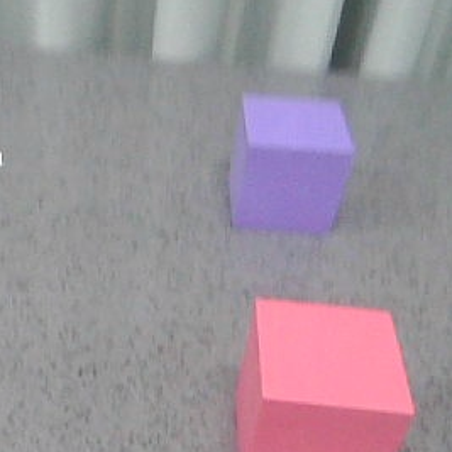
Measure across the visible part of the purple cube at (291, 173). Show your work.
Physical size: about 8.1 cm
Edge pixels: (288, 231), (296, 98)
Size in the image = sqrt((296 - 288)^2 + (231 - 98)^2) = 133 px
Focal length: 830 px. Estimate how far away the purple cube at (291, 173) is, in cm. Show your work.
Depth = focal length * physical size / size in the image = 830 * 8.1 / 133 = 50.5 cm
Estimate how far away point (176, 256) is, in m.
0.479
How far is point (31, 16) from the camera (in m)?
0.667
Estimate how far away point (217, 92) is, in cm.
63.4
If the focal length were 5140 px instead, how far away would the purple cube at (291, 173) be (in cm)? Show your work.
Depth = focal length * physical size / size in the image = 5140 * 8.1 / 133 = 313.0 cm
